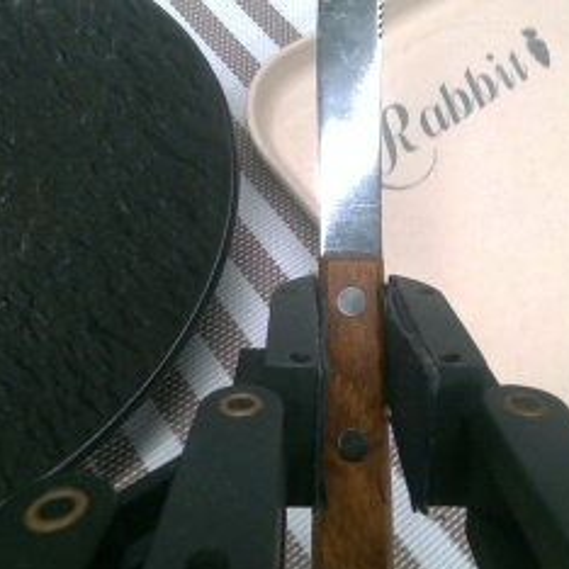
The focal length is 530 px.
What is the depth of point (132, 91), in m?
0.178
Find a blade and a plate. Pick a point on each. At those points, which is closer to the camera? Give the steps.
Blade: at (358, 159), depth ≈ 10.3 cm
Plate: at (10, 144), depth ≈ 17.5 cm
Compare the depths: 10.3 < 17.5
Answer: blade
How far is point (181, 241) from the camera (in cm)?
15.5
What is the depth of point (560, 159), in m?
0.192
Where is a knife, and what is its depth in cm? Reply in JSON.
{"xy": [353, 516], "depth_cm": 8.7}
